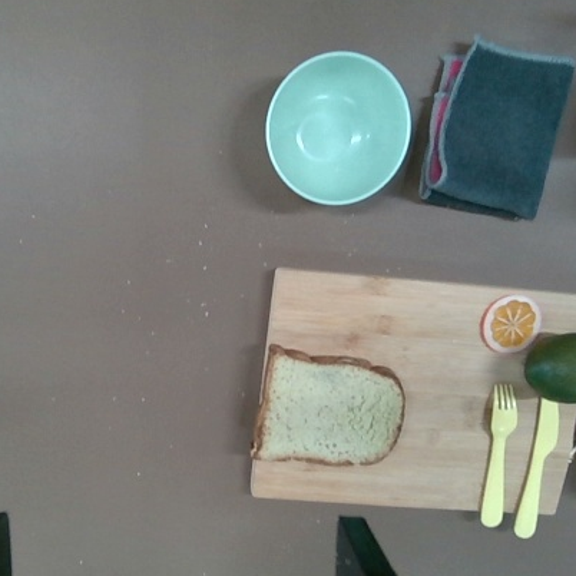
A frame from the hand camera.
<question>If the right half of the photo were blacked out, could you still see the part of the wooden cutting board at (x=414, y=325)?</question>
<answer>No</answer>
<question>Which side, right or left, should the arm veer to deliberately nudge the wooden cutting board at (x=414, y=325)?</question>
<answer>Right</answer>
